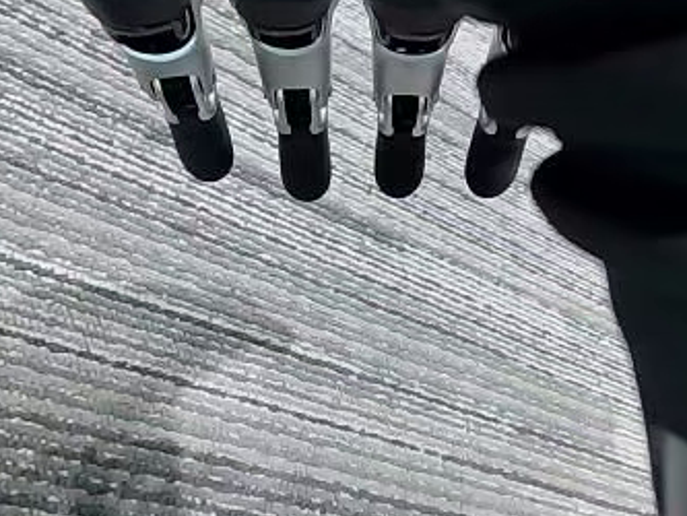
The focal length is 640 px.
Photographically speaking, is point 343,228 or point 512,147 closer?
point 512,147

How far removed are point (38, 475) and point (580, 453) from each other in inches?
13.41

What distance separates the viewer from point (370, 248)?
16.01 inches

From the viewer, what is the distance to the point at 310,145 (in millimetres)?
180

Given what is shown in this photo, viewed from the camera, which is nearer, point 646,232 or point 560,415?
point 646,232

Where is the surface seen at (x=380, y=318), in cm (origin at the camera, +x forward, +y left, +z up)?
(38.6, -2.2, -3.7)

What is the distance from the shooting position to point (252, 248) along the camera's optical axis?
1.172 feet

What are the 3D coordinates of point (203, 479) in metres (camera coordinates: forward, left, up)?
(0.285, 0.064, -0.101)

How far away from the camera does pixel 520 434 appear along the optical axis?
408mm

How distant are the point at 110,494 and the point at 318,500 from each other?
0.331ft

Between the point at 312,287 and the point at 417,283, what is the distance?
8.2 cm

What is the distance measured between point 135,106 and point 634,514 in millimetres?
415

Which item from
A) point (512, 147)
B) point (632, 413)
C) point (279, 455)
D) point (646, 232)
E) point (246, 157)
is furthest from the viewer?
point (632, 413)

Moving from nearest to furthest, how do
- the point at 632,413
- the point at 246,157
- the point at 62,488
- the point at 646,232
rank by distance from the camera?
the point at 646,232 < the point at 62,488 < the point at 246,157 < the point at 632,413

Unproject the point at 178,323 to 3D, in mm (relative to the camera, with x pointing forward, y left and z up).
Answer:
(313, 81, -32)

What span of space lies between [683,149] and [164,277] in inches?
11.41

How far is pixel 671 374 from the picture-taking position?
0.227 ft

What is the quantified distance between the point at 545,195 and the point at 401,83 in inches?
3.59

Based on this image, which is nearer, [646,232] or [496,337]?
[646,232]

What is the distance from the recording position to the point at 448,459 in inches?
14.45

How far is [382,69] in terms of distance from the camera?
0.157 metres

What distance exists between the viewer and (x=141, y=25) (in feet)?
0.401

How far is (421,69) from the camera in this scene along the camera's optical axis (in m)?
0.154
